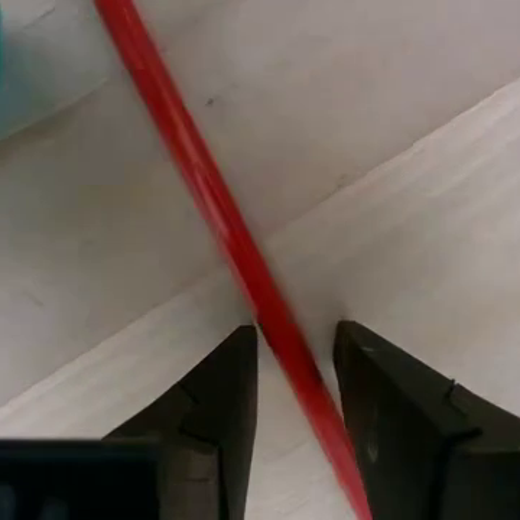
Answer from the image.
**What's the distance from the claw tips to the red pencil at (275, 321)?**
Approx. 0.7 inches.

